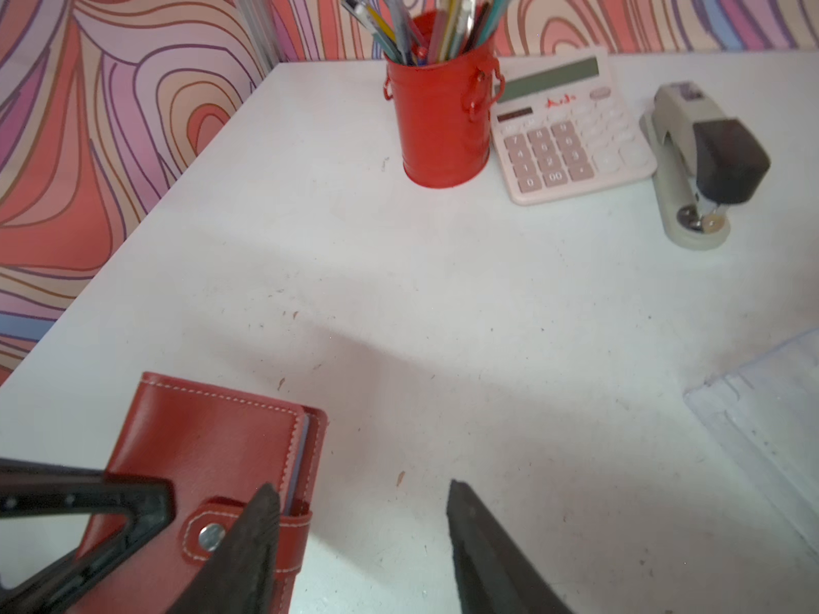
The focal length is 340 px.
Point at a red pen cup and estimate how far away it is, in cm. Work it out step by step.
Pixel: (445, 96)
Edge pixels: (440, 62), (459, 183)
Size in the image = √((459 − 440)² + (183 − 62)²) = 122 px
Actual size ≈ 10.9 cm
Depth = focal length × actual size ÷ size in the image = 340 × 10.9 ÷ 122 = 30.4 cm
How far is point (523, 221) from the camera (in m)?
0.31
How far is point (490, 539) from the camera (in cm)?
7.0
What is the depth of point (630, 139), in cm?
30.5
